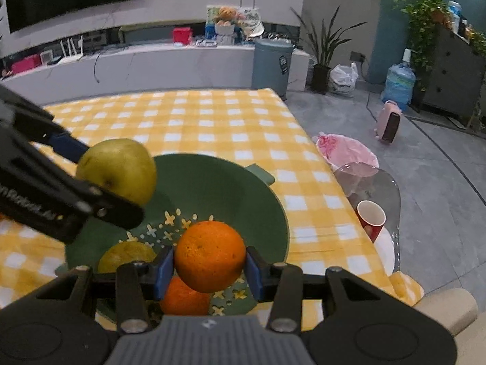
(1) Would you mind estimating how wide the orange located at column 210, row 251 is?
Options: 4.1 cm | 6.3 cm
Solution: 4.1 cm
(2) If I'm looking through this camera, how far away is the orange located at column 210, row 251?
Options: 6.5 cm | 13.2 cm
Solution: 13.2 cm
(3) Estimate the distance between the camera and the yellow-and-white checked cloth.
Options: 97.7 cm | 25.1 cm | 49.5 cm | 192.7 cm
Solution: 49.5 cm
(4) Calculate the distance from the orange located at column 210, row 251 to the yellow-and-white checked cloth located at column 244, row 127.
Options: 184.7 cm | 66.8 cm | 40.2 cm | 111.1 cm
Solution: 40.2 cm
